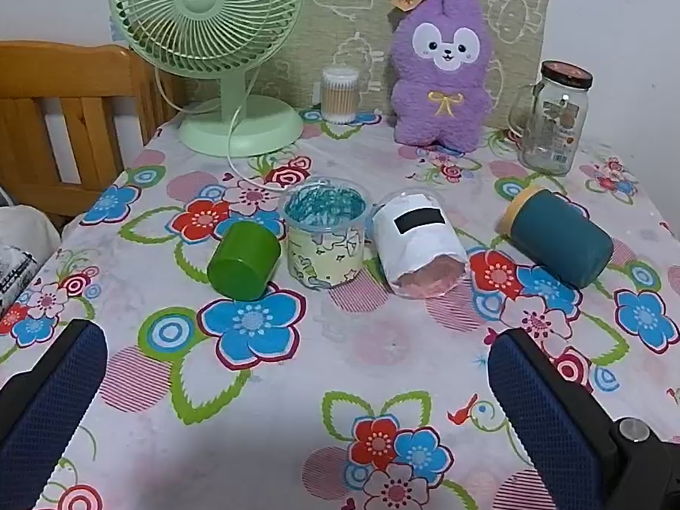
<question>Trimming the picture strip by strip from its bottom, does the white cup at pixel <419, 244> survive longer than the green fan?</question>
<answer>No</answer>
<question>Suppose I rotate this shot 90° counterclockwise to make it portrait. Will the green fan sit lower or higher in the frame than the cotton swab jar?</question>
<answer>Lower</answer>
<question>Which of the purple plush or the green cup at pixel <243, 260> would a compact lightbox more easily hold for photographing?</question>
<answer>The green cup</answer>
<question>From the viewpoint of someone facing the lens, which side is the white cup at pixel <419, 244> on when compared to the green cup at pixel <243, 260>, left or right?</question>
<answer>Left</answer>
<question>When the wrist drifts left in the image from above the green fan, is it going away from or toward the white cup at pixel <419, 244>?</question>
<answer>Away from</answer>
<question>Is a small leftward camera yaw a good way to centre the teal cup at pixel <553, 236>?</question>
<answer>No</answer>
